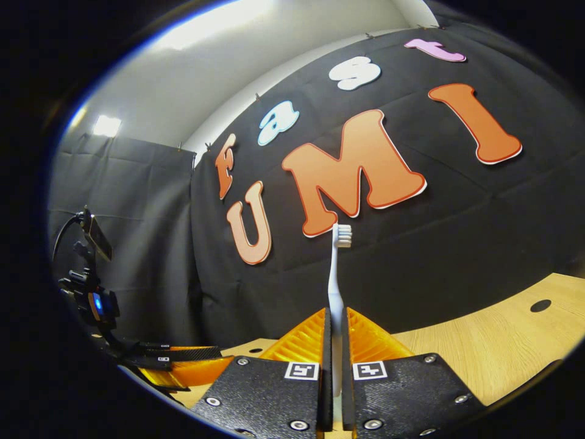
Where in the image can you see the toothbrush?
(334, 268)

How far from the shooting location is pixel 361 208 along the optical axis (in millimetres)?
468

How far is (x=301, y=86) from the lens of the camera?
66.4 centimetres

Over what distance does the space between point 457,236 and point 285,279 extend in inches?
21.44

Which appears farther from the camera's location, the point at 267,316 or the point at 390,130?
the point at 267,316

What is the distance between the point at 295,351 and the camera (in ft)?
0.257

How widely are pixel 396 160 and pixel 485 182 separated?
22.7 centimetres

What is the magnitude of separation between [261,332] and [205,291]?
1.621ft

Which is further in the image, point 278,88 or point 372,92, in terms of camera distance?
point 278,88

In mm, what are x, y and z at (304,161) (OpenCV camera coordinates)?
(33, -206, 591)

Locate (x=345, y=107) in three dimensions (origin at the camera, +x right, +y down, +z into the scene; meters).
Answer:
(0.143, -0.404, 0.507)

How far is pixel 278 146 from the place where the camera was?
0.702 meters

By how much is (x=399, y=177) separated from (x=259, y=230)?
532mm

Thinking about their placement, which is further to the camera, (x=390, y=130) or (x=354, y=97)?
(x=354, y=97)

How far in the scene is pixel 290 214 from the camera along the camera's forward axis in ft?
2.078

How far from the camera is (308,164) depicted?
58.2 cm

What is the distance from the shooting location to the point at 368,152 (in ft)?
1.475

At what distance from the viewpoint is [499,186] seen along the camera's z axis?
0.235m
